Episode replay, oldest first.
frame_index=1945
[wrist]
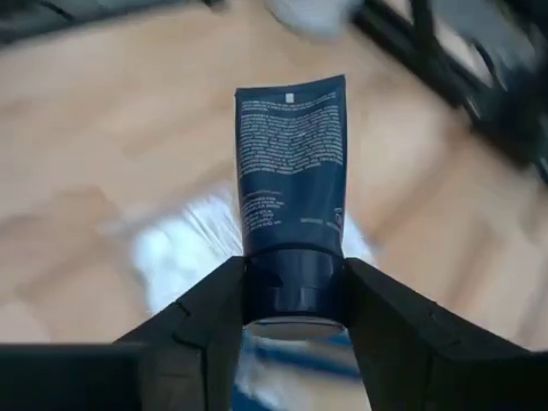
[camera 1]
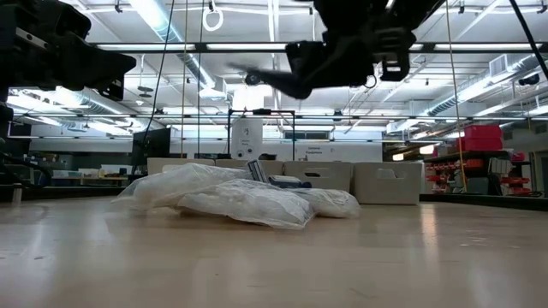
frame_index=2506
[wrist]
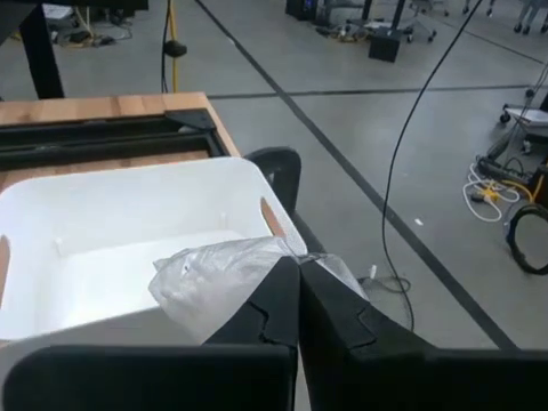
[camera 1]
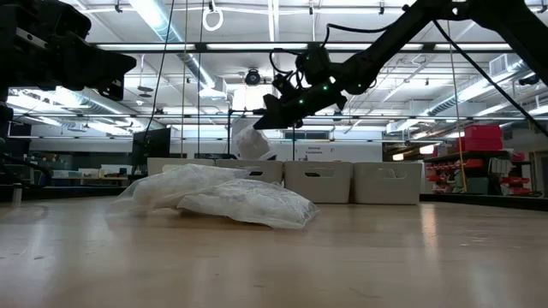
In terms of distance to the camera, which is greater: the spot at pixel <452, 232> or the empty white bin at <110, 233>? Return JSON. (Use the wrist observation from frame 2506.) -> {"answer": "spot at pixel <452, 232>"}
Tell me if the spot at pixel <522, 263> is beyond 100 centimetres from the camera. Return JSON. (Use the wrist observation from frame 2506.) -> {"answer": true}
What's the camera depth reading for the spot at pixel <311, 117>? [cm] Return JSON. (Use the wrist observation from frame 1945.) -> {"answer_cm": 11.0}
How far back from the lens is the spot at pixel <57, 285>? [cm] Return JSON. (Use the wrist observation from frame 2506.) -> {"answer_cm": 29.3}
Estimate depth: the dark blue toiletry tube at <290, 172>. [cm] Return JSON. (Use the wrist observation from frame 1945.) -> {"answer_cm": 10.5}
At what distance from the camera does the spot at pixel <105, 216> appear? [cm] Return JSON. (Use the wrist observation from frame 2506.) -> {"answer_cm": 29.7}
